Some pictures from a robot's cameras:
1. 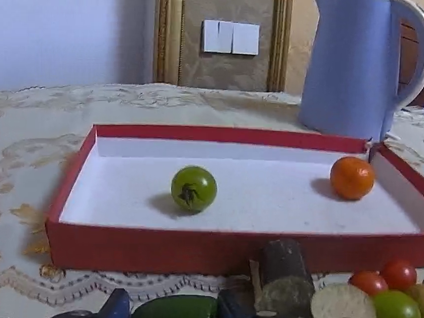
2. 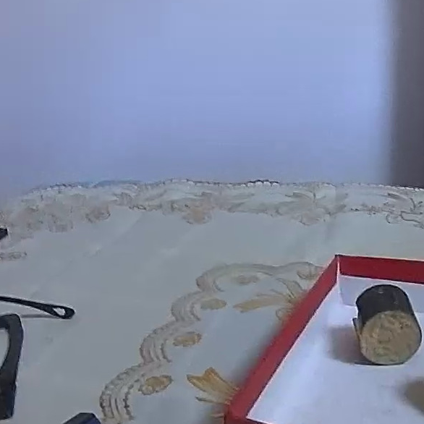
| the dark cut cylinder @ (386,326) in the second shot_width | 3.3 centimetres |
